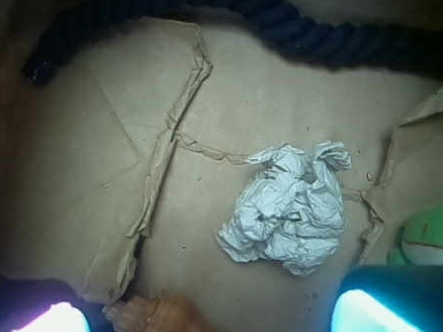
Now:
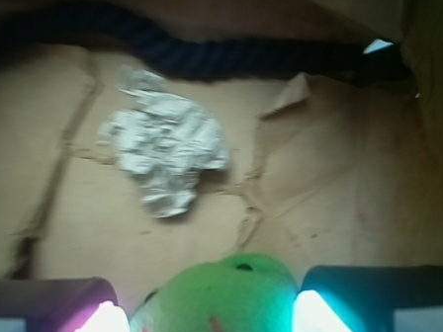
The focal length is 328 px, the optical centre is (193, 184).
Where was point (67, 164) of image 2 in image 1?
[175, 156]
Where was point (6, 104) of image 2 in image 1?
[103, 83]
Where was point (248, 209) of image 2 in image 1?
[370, 219]
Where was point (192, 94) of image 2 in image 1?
[314, 85]
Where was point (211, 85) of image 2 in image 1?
[335, 73]
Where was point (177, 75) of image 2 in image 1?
[302, 60]
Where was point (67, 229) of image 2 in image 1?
[178, 226]
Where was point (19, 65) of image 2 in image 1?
[115, 38]
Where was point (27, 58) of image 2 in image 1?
[124, 30]
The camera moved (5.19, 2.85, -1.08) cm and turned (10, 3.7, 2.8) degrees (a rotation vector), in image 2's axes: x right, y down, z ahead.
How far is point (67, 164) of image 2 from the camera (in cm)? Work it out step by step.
Same point in image 1: (175, 156)
Lens distortion: small
Corrected for the turn = (175, 156) rotated by (-10, -3.7, -2.8) degrees = (154, 215)
Disparity in x = 154 − 67 = 87 px
Pixels from centre = 154 − 193 = -39 px
Depth = (focal length × move right − pixels from centre × move ahead) / disparity = (328 × 5.19 − (-39) × (-1.08)) / 87 = (1702.32 − 42.12) / 87 = 1660.2 / 87 = 19.1 cm
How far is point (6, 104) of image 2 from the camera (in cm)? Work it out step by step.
Same point in image 1: (103, 83)
Lens distortion: too large to triangulate
Depth ≈ 19.9 cm
